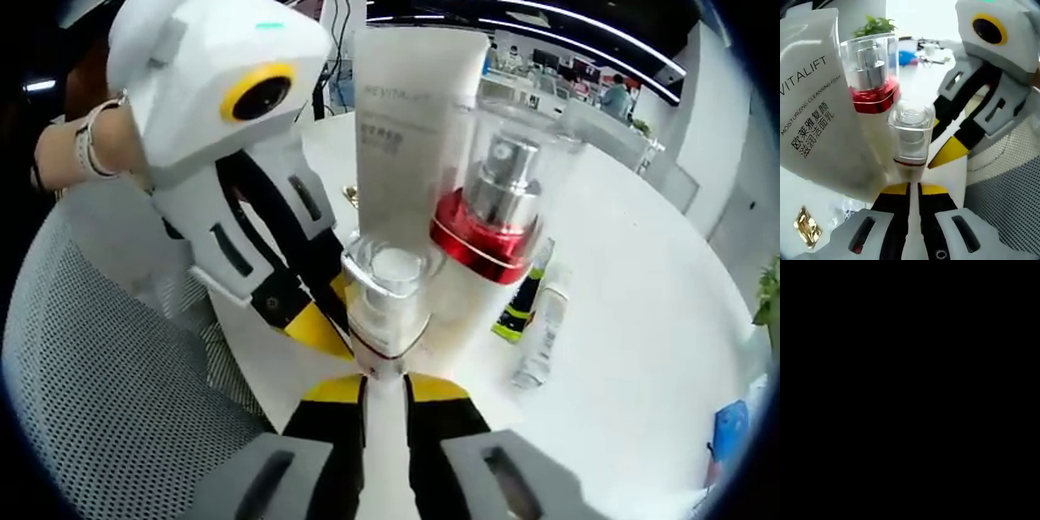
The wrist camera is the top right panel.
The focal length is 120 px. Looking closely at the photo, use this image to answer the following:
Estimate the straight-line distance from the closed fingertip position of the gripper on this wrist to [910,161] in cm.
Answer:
5.3

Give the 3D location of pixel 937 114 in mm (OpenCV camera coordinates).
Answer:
(27, -15, 112)

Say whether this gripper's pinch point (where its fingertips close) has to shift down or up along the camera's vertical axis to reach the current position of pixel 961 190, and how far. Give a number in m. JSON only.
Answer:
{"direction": "down", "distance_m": 0.034}

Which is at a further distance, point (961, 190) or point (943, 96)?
point (961, 190)

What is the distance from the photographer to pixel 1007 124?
68 mm

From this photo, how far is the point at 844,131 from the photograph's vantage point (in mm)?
52

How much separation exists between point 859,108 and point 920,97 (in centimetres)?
25.1

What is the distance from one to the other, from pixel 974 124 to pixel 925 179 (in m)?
0.107

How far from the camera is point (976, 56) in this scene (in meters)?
0.081

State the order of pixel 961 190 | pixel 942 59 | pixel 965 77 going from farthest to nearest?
pixel 942 59, pixel 961 190, pixel 965 77

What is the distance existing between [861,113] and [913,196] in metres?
0.128

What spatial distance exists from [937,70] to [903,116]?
1.617 feet

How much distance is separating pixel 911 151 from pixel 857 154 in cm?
3.5

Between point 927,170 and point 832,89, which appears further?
point 927,170

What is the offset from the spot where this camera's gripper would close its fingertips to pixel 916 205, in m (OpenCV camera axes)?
(0.010, 0.046, 0.007)

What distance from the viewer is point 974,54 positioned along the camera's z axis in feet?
0.264

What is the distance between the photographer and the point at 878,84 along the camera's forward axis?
2.64 inches

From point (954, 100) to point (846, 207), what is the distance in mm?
194

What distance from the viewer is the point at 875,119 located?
0.242 ft

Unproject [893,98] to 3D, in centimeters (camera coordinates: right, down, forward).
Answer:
(-1.2, -2.1, 7.5)

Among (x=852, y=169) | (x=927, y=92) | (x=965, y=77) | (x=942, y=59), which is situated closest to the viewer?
(x=852, y=169)

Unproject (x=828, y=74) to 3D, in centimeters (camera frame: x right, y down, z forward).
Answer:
(-3.3, -2.3, 3.4)

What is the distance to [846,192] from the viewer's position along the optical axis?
2.34 inches

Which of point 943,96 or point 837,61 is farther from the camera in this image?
point 943,96

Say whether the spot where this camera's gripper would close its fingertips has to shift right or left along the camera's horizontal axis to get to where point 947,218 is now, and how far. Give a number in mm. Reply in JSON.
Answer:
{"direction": "right", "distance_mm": 23}

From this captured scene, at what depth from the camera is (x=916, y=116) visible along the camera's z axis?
7.0 centimetres

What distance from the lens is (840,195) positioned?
0.130 meters
